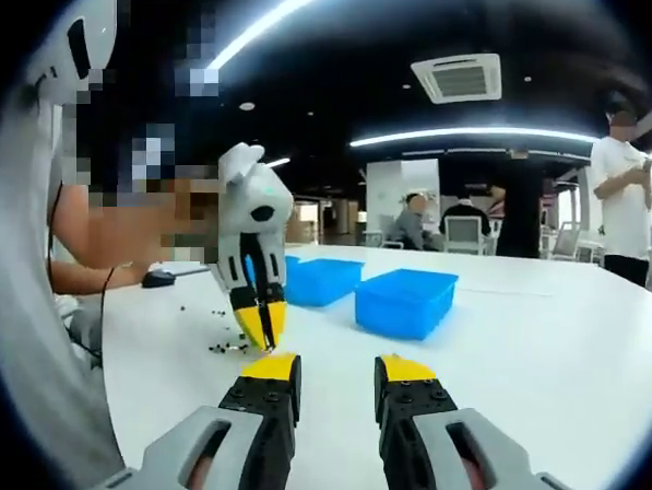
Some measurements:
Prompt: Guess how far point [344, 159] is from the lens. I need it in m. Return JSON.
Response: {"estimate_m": 4.707}

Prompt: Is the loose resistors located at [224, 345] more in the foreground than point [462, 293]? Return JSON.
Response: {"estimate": true}

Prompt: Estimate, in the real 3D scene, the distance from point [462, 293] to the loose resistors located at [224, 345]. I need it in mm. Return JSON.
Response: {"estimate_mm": 440}

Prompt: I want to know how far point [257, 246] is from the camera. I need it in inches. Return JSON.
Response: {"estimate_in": 9.6}

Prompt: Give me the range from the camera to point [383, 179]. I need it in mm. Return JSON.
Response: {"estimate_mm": 4418}

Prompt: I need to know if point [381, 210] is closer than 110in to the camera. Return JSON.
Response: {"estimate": false}

